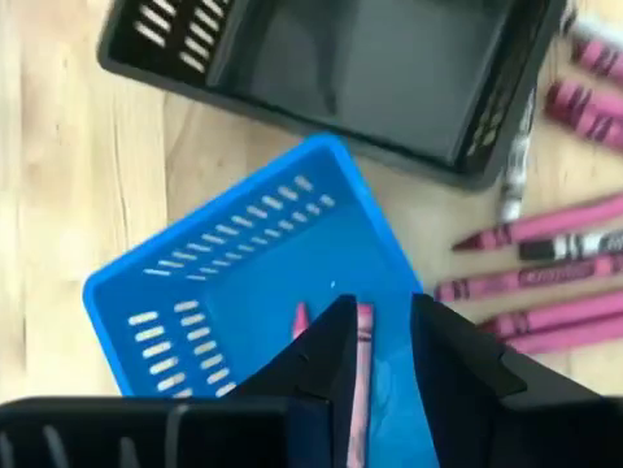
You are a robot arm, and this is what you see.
Query: If I rotate the picture 270 degrees clockwise, is the gripper above or below the pink crayon at (545, 317)?
Result: Below
Query: Does the pink crayon at (545, 317) fall inside the right half of the frame?
Result: Yes
Query: Which vertical rule-of-thirds line is the grey crayon at (513, 186) farther from: right or left?
Result: Left
Query: To put the grey crayon at (513, 186) at the image centre by turning the camera, should the camera turn left or right?
Result: Right
